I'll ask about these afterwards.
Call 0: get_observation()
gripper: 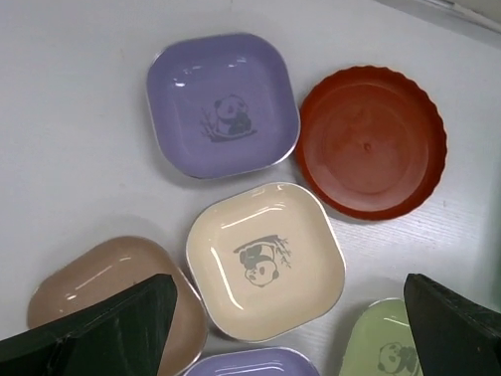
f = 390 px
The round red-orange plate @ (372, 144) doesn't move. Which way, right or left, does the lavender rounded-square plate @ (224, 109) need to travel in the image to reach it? Right
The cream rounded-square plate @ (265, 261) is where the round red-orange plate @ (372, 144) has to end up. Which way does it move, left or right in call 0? Left
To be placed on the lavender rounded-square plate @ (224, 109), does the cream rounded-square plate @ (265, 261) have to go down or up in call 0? Up
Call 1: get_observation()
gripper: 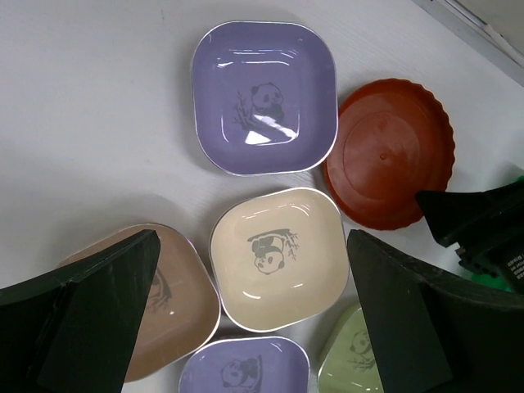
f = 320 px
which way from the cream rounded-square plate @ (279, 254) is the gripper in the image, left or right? Left
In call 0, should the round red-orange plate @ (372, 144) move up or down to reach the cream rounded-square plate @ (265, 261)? Down
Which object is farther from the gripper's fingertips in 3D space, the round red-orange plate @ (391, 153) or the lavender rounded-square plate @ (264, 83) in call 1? The round red-orange plate
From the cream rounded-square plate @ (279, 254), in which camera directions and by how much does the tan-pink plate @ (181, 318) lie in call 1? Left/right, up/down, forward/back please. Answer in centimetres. 10.6cm to the left, 6.6cm down, 2.2cm back
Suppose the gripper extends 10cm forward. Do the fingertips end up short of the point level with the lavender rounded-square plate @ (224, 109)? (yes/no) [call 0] Yes
